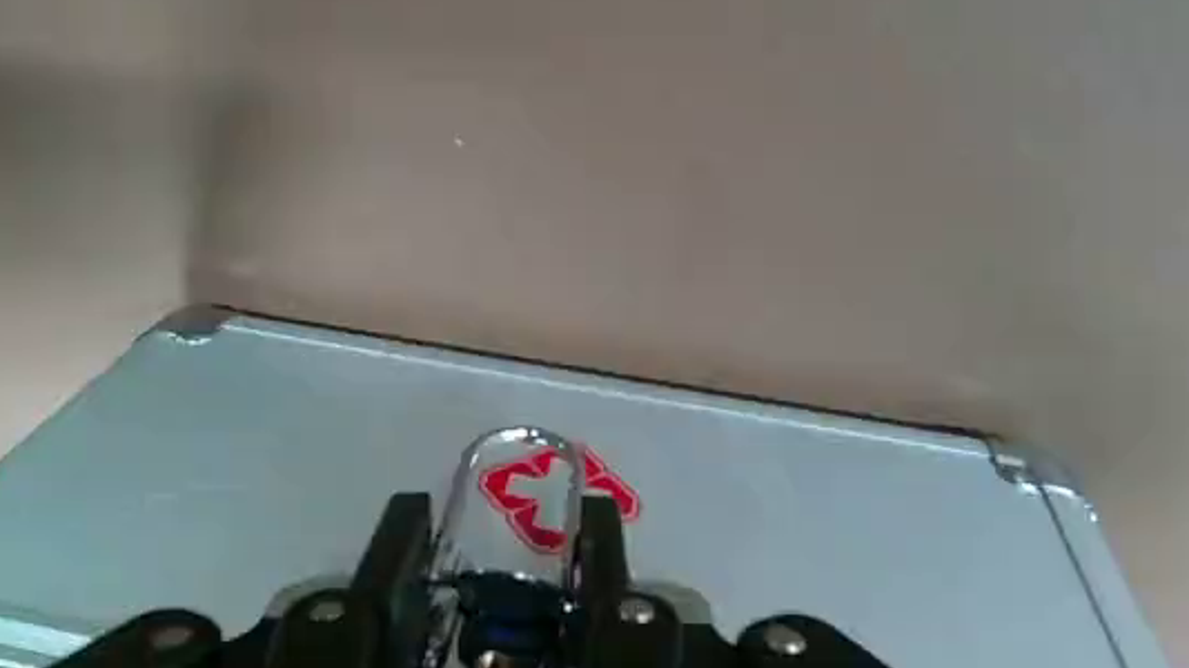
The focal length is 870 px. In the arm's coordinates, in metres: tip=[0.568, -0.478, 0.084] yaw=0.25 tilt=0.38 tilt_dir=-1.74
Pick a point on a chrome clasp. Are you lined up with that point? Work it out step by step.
Chrome clasp: pixel (517, 484)
Spot straight below the gripper: (508, 541)
Gap right in the image ≈ -0.003 m
Gap up in the image ≈ -0.007 m (measured parallel to the ground, though from here the point appears above the landing spot)
Image right, in the arm's axes = (cos(yaw), sin(yaw)) = (cos(0.25), sin(0.25)) = (0.969, 0.247)
Image up, in the arm's axes = (-sin(yaw), cos(yaw)) = (-0.247, 0.969)
Move = gap right × image right + gap up × image up = -0.003 × (0.969, 0.247) + (-0.007) × (-0.247, 0.969) = (-0.001, -0.008) m
Target = tip + move = (0.568, -0.478) + (-0.001, -0.008) = (0.567, -0.486) m
Length of the move = √((-0.001)² + (-0.008)²) = 0.008 m
Lined up (within 0.02 m)? 0.008 < 0.02, so yes
